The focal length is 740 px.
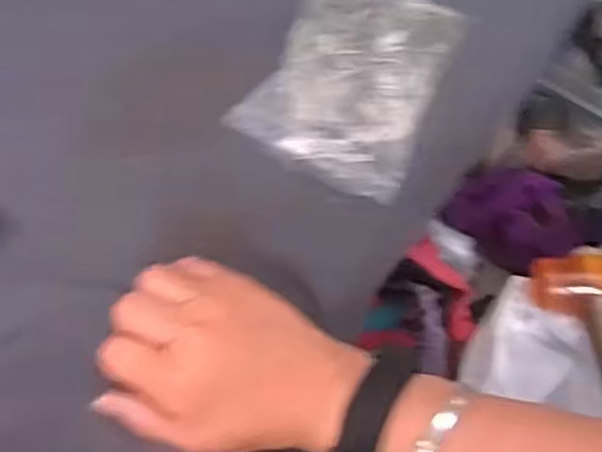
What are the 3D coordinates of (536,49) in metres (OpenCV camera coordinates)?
(0.189, -0.141, 0.589)

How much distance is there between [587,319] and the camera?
698 mm

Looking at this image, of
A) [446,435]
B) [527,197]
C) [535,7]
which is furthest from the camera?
[527,197]

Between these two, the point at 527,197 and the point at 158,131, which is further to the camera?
the point at 527,197

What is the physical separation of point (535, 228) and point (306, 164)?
0.591 m

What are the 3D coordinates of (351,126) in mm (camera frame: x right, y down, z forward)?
(32, -63, 469)

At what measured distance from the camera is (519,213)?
37.55 inches

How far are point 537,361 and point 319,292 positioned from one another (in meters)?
0.395

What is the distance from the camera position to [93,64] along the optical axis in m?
0.604

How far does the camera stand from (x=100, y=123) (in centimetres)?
60.2

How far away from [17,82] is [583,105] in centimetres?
69.4

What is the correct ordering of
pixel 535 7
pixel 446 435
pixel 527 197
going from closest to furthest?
pixel 446 435 < pixel 535 7 < pixel 527 197

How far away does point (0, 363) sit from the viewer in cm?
39.6

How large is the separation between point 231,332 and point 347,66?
208mm

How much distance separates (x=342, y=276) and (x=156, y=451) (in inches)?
5.50

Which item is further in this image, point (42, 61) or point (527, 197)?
point (527, 197)

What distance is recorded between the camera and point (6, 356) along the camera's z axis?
15.68 inches

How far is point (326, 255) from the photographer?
0.432 meters

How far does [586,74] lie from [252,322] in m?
0.720

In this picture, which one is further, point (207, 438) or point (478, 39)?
point (478, 39)

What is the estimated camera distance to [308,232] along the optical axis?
43.8cm

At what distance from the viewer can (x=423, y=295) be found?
750mm

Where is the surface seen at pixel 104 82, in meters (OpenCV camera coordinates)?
(-0.162, -0.119, 0.608)
